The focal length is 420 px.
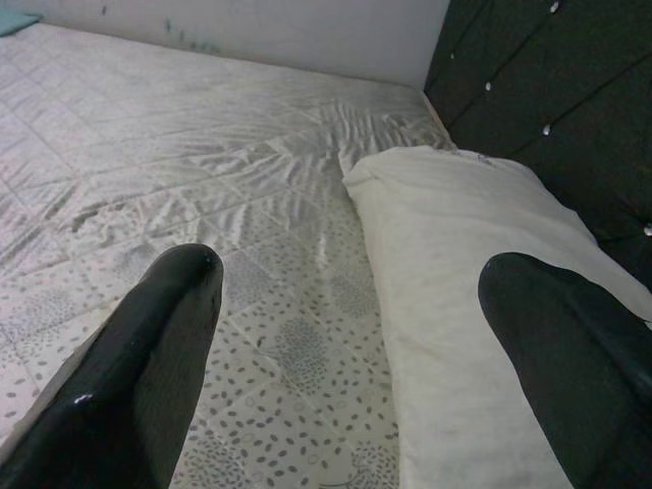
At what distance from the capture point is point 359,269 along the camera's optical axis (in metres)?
0.636

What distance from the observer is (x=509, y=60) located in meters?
0.863

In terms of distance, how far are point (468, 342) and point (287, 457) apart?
20.3cm

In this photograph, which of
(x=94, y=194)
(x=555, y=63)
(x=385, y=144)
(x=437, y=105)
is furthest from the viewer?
(x=437, y=105)

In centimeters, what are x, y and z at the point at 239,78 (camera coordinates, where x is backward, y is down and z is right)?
(-115.7, -46.9, -25.7)

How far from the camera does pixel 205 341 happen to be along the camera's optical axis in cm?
9.2

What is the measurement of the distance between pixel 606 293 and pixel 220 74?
4.058ft

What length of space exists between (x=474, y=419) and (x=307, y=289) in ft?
0.955

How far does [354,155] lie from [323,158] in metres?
0.077

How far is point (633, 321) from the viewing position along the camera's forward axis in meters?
0.067

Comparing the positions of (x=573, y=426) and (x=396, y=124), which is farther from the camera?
(x=396, y=124)

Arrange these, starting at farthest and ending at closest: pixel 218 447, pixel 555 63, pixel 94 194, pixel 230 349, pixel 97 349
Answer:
1. pixel 555 63
2. pixel 94 194
3. pixel 230 349
4. pixel 218 447
5. pixel 97 349

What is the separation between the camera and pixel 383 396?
473 millimetres

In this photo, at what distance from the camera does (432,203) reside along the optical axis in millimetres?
544

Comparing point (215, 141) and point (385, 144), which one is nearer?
point (215, 141)

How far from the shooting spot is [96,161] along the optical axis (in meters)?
0.717

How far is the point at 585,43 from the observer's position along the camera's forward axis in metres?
0.660

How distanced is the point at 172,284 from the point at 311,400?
0.404 metres

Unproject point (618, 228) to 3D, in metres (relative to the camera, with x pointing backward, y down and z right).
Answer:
(-0.570, -0.024, 0.396)

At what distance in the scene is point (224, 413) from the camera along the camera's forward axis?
41.7 cm

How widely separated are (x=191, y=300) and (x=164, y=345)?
14 mm

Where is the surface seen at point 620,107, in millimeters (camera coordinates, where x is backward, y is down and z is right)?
(-584, -196, 409)

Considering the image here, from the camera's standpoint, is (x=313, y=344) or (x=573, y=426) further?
(x=313, y=344)
